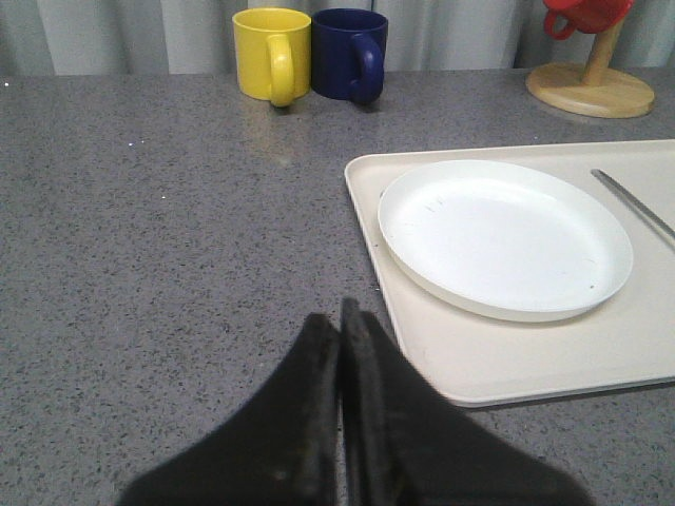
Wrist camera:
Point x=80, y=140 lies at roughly 509 mm from the camera.
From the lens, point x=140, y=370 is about 300 mm away.
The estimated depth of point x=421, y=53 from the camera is 707 mm.
